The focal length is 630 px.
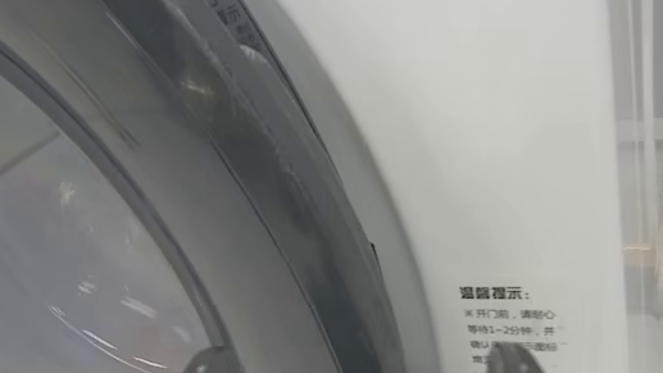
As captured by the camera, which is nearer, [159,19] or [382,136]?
[159,19]

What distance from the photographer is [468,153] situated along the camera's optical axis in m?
0.193

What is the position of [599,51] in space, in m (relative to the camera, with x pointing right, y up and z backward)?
(0.070, 0.035, -0.168)

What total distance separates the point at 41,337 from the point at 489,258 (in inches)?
13.35

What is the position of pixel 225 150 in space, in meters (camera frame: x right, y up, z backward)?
(-0.029, 0.009, -0.174)

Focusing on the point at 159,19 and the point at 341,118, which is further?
the point at 341,118

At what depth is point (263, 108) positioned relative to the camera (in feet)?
0.569

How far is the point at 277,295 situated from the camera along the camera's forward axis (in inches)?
7.32

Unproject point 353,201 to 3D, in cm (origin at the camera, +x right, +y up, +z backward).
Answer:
(0.6, -0.5, -18.9)

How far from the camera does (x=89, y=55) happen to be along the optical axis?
0.597ft

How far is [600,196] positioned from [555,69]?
0.040 meters

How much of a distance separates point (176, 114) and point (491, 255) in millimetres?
108

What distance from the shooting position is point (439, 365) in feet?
0.751

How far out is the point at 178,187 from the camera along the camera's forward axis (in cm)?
18.6

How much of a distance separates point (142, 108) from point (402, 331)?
0.332 ft

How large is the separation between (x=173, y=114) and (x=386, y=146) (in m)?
0.067

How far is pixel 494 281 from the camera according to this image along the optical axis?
20.8 centimetres

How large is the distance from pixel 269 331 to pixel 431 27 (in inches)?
4.02

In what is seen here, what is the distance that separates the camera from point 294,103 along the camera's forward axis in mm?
184

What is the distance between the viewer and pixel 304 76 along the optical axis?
0.194m
